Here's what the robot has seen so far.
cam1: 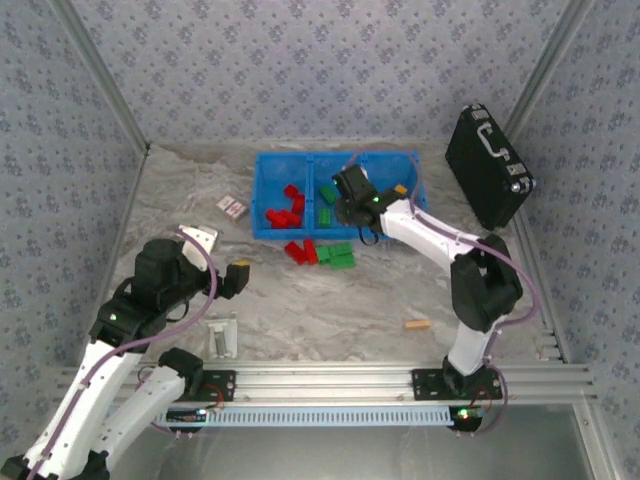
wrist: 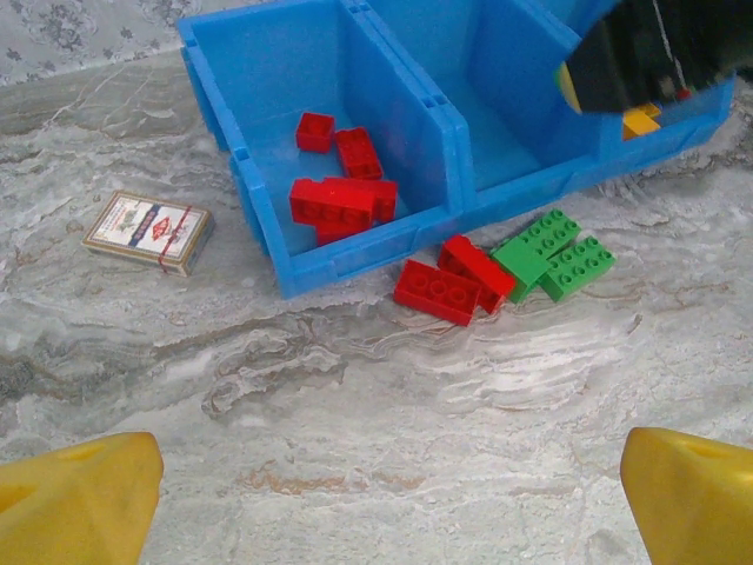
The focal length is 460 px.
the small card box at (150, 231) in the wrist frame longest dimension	4 inches
